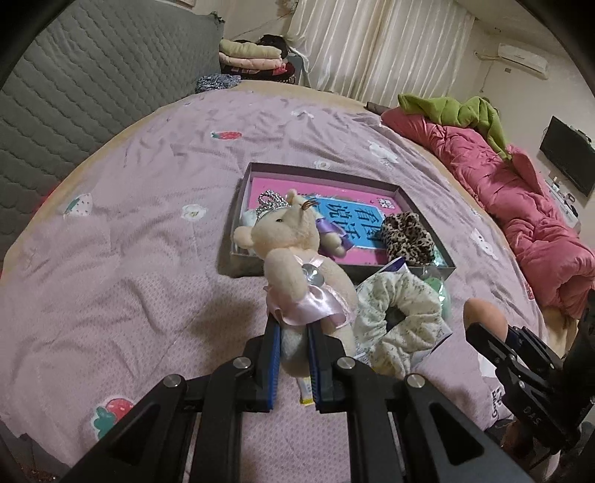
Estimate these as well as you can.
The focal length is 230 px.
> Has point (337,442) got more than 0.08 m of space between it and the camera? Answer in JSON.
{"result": true}
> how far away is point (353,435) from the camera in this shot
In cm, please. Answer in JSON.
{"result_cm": 4.9}
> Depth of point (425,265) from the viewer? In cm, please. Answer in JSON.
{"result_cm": 25.8}
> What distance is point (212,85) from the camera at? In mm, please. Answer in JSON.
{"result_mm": 940}
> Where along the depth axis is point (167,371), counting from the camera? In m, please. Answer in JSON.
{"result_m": 0.156}
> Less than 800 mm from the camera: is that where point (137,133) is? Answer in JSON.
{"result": true}
